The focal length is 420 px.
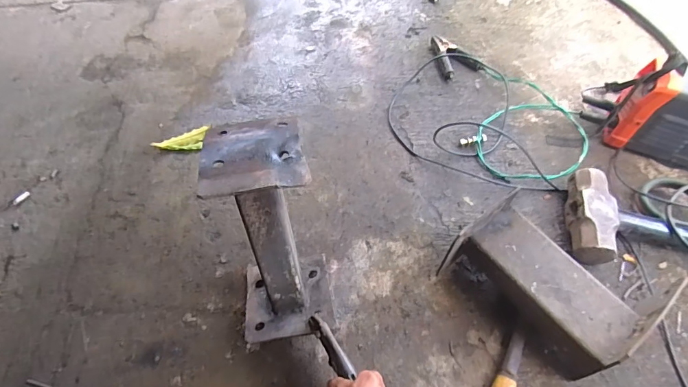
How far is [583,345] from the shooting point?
20.56 inches

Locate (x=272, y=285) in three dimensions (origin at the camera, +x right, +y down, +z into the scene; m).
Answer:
(-0.096, 0.125, 0.562)

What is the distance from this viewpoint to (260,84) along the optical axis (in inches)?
35.84

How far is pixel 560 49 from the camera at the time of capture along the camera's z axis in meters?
0.97

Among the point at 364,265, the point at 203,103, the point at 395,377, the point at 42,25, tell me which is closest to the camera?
the point at 395,377

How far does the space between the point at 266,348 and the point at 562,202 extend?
55.4cm

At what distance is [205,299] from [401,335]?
0.30 m

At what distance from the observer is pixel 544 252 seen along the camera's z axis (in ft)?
1.95

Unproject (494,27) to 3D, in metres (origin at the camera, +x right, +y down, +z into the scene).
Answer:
(0.366, -0.406, 1.015)

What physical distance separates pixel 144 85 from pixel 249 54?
239mm

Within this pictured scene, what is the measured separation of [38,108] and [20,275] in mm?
377

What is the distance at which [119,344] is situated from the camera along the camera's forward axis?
1.984 ft

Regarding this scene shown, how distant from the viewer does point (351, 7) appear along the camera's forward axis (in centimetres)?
105.9

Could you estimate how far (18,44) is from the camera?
94.8 cm

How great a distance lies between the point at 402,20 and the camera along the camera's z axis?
1.03m

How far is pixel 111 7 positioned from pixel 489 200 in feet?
3.30

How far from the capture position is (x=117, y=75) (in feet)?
3.00

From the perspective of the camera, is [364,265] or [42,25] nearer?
[364,265]

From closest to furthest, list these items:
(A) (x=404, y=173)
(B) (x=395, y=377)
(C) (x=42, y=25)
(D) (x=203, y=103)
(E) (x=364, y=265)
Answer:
(B) (x=395, y=377), (E) (x=364, y=265), (A) (x=404, y=173), (D) (x=203, y=103), (C) (x=42, y=25)

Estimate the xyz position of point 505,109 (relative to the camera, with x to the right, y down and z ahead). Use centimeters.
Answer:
(32.0, -16.7, 82.9)

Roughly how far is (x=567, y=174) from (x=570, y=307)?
29.6 centimetres

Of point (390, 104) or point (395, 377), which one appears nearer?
point (395, 377)

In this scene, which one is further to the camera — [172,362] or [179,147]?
[179,147]
